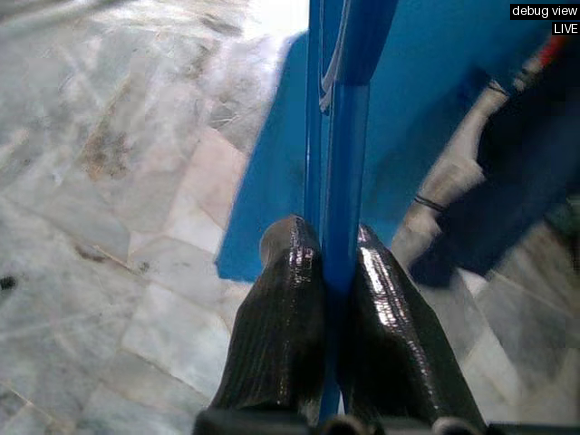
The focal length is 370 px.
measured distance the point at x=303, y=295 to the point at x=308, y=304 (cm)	0.2
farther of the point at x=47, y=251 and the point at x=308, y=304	point at x=47, y=251
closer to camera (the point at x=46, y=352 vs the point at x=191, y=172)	point at x=46, y=352
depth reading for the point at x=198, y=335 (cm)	83.6
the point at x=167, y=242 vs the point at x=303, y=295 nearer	point at x=303, y=295
